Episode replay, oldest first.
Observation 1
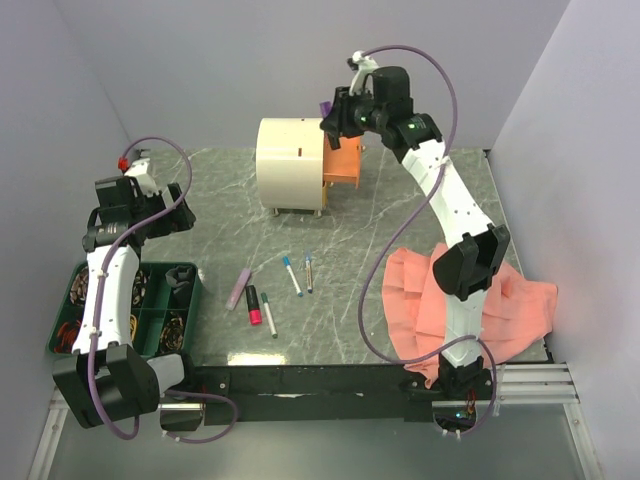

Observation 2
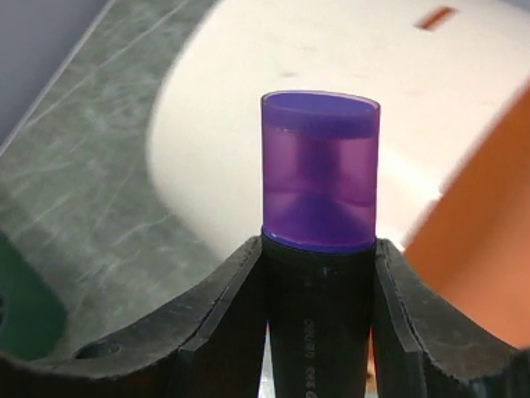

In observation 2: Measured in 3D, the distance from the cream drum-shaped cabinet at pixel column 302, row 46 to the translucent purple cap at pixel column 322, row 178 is 163 millimetres.
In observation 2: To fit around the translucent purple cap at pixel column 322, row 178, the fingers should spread 26 millimetres.
